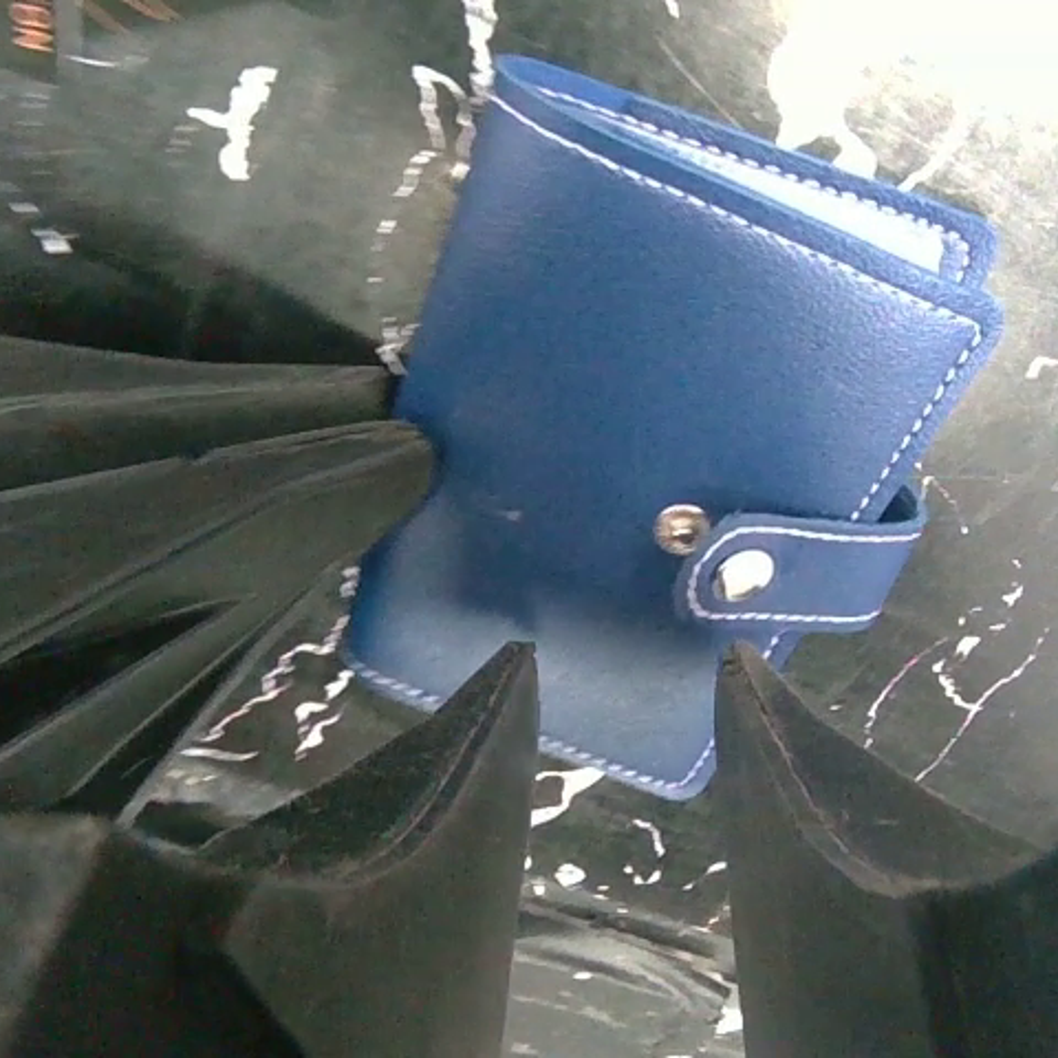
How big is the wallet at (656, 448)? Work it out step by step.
Physical size ≈ 8.3 cm
Opposite edges: (408, 360), (913, 539)
Apparent size = sqrt((913 - 408)^2 + (539 - 360)^2) = 536 px
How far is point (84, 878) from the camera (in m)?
0.04
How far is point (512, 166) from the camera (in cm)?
12.6
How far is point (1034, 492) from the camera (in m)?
0.17
